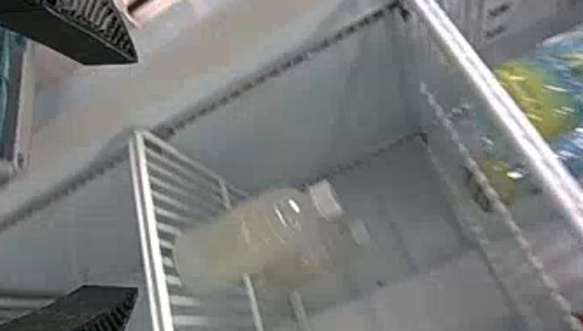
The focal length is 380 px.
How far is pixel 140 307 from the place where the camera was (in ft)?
2.36

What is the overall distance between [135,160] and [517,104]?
318mm

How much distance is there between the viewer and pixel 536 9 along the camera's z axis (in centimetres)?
43.1

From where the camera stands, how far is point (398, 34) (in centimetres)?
38.6

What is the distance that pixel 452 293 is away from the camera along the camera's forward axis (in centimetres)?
52.0

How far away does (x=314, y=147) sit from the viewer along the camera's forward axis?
0.54m

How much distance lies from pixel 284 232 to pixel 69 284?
57.2cm

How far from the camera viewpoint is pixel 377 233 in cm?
60.0

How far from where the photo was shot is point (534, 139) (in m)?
0.23

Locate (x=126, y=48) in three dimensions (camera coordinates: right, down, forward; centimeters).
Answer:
(-6.8, -4.8, 15.3)

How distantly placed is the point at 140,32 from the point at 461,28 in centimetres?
33.0

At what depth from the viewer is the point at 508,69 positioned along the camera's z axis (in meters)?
0.27

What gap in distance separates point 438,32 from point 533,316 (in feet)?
1.27

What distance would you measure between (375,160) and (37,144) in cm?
46.9

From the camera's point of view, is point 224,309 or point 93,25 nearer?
point 93,25

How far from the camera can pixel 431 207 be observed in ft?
1.92

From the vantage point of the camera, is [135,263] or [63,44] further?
[135,263]

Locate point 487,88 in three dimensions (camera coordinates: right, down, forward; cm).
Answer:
(12.6, -5.0, 25.1)

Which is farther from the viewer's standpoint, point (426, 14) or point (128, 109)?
point (128, 109)

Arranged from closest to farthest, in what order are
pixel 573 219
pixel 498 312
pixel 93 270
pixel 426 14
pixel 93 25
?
pixel 93 25 → pixel 573 219 → pixel 426 14 → pixel 498 312 → pixel 93 270

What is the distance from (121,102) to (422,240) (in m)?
0.45

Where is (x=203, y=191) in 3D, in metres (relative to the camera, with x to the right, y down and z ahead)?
(-0.107, 0.032, 0.458)

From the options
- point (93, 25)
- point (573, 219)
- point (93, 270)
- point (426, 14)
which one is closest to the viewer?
point (93, 25)
